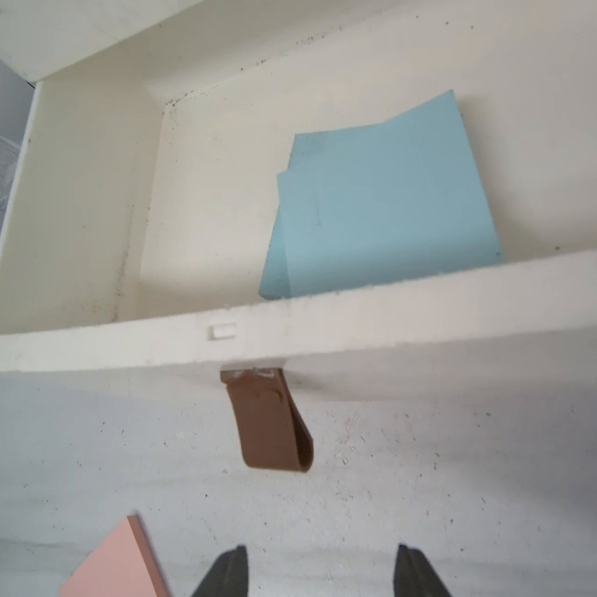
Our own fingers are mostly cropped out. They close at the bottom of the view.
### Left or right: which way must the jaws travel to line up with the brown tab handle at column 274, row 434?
left

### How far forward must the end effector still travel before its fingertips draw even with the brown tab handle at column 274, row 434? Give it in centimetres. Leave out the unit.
3.3

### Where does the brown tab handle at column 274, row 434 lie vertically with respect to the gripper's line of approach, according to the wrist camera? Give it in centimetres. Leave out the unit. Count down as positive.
-1.3

